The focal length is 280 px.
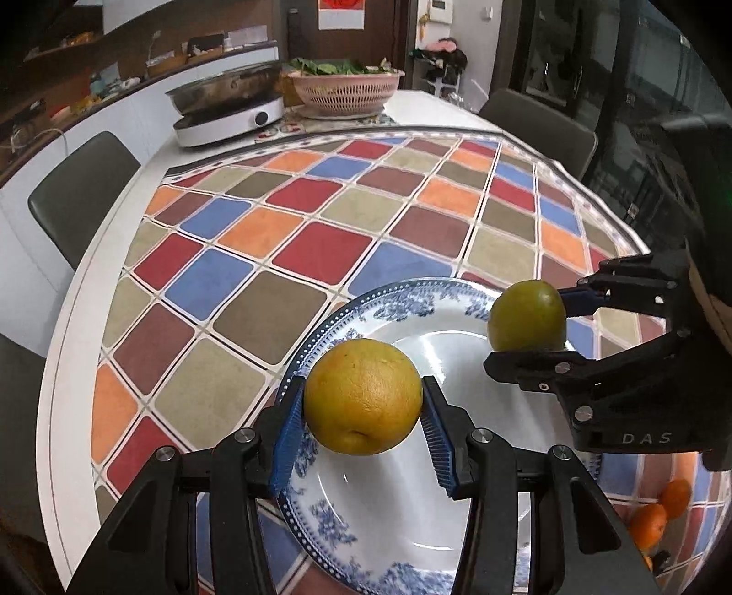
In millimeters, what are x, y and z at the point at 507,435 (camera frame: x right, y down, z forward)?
(90, 78, 147)

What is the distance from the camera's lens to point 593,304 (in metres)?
0.12

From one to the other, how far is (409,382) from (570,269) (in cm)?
26.2

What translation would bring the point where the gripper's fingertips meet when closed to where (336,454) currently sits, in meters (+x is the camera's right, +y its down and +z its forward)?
(-0.014, 0.043, 0.009)

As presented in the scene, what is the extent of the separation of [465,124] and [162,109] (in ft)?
5.33

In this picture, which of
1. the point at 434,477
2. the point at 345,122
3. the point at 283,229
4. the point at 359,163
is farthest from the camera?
the point at 345,122

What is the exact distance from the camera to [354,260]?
23.5 cm

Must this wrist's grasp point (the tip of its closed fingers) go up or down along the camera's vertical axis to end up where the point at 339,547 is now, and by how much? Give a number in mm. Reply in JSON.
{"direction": "down", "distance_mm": 85}

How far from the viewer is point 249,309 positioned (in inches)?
8.04

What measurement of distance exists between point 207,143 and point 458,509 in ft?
2.05

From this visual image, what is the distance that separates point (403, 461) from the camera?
0.14 meters

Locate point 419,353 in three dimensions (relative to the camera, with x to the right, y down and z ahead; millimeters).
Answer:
(37, 28, 179)

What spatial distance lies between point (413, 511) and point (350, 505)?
0.04 m

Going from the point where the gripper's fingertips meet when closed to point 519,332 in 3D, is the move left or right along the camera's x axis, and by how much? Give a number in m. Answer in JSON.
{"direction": "right", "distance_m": 0.076}

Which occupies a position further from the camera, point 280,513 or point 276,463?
point 280,513

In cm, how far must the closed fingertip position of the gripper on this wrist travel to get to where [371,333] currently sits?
5.6

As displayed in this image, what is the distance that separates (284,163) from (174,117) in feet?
4.96

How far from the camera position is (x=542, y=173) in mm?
393

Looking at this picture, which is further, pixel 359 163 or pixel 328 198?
pixel 359 163

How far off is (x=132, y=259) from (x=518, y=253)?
425mm

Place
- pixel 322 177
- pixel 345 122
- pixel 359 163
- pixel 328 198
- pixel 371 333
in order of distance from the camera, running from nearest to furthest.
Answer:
pixel 371 333
pixel 328 198
pixel 322 177
pixel 359 163
pixel 345 122

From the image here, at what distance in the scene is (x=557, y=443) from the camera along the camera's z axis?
13.9 cm

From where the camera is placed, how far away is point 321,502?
121 millimetres

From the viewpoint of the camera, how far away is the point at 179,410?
154 mm

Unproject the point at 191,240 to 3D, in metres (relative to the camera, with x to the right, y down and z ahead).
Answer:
(-0.184, -0.075, 0.255)

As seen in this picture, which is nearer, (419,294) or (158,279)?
(419,294)

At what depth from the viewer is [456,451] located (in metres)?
0.07
